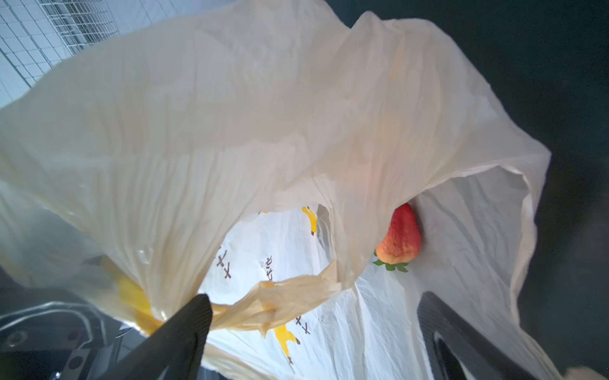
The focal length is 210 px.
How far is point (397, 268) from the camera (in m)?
0.274
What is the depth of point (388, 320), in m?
0.259
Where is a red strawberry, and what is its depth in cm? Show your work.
Pixel: (400, 236)
Opposite edges: (391, 264), (415, 215)
Span in the image = √((415 − 391)² + (264 − 215)²) = 55 px
Physical span ≈ 5.7 cm
Distance from the camera = focal length × physical span / span in the image = 210 × 5.7 / 55 = 21.8 cm
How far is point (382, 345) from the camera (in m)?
0.254
